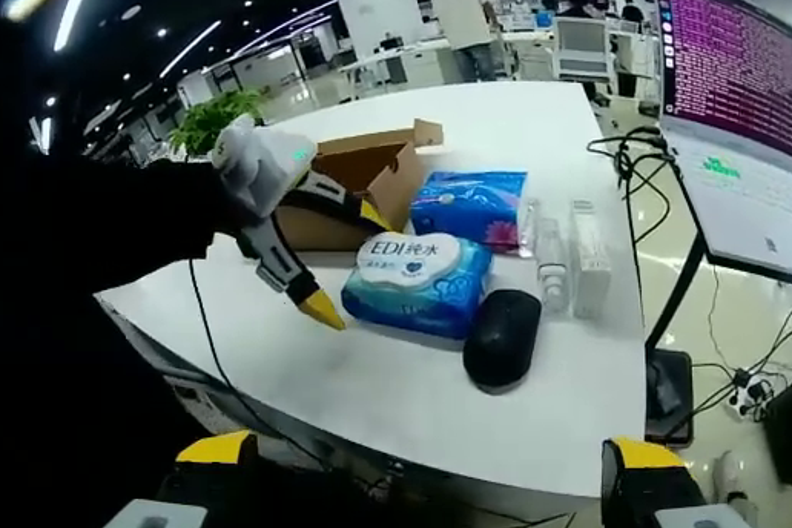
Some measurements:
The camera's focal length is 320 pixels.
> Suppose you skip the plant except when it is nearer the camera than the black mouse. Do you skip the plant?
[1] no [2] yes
2
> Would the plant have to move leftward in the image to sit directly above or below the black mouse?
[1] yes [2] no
2
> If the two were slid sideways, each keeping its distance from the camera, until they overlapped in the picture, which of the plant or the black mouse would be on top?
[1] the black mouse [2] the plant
1
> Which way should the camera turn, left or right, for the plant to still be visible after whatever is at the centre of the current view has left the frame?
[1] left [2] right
1
